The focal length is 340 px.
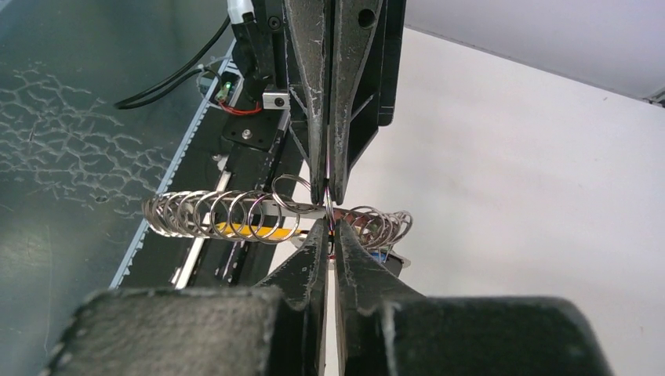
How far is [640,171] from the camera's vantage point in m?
0.588

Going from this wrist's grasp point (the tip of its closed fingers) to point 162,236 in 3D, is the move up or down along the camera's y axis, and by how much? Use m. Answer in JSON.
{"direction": "down", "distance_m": 0.044}

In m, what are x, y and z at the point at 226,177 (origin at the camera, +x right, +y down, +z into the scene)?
(-0.149, -0.015, 0.458)

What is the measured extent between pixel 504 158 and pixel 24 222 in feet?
2.204

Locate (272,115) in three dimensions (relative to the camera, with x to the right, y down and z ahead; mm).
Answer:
(-94, -109, 504)

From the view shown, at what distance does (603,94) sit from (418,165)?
0.445 metres

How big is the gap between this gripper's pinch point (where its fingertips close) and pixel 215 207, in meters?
0.054

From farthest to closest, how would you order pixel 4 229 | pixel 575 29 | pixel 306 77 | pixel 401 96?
pixel 575 29 → pixel 401 96 → pixel 4 229 → pixel 306 77

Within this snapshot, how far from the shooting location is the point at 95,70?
19.33 inches

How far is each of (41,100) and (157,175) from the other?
0.199m

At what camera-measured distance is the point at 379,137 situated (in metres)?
0.530

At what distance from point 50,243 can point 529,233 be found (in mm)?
637

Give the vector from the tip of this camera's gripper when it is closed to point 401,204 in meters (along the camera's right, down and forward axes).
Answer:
(0.097, 0.006, 0.341)

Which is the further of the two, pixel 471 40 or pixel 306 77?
pixel 471 40

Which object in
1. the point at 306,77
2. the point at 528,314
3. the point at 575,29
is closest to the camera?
the point at 528,314

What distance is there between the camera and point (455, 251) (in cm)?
47.4

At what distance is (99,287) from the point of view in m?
0.382

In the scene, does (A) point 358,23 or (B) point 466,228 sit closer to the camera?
(A) point 358,23

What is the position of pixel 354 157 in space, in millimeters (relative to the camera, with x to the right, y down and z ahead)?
(10, -16, 175)

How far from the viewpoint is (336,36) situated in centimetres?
14.8

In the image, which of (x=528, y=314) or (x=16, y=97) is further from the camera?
(x=16, y=97)

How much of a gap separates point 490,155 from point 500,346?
1.892 ft

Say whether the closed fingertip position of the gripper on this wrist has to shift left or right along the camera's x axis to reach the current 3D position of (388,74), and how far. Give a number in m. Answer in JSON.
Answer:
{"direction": "right", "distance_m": 0.031}

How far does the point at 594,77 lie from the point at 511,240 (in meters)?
0.481

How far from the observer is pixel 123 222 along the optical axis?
1.358 ft

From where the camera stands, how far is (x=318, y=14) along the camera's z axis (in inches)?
5.82

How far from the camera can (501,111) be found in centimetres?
59.3
